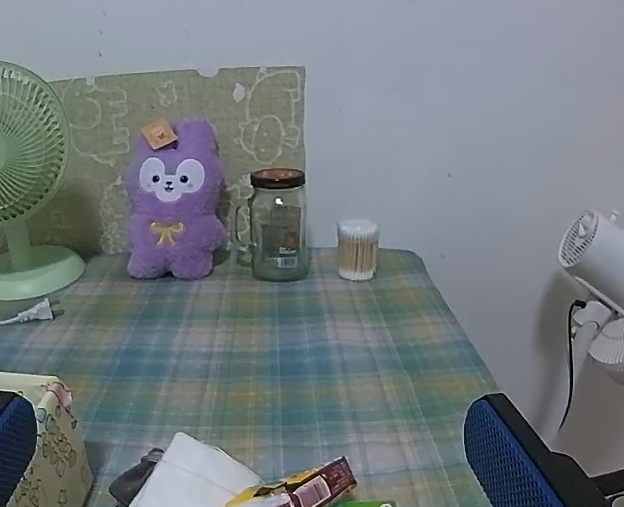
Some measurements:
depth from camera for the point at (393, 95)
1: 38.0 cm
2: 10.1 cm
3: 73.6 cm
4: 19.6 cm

3: 73.6 cm

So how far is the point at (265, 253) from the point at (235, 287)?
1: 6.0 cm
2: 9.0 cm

1: 6.0 cm

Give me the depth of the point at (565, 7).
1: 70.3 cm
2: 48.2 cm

1: 70.3 cm

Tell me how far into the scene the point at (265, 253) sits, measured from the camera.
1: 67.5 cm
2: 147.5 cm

1: 67.5 cm

